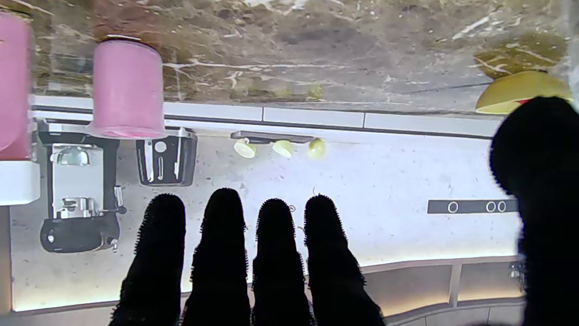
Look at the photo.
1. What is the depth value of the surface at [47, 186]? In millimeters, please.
Around 535 mm.
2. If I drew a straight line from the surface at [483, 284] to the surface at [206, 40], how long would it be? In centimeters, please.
Roughly 91.9 cm in a straight line.
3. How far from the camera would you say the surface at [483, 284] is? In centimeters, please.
That's 81.2 cm.
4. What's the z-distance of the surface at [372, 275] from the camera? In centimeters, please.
The camera is 71.8 cm from the surface at [372, 275].
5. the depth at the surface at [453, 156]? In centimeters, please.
Looks like 76.7 cm.
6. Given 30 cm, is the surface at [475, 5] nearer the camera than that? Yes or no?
yes
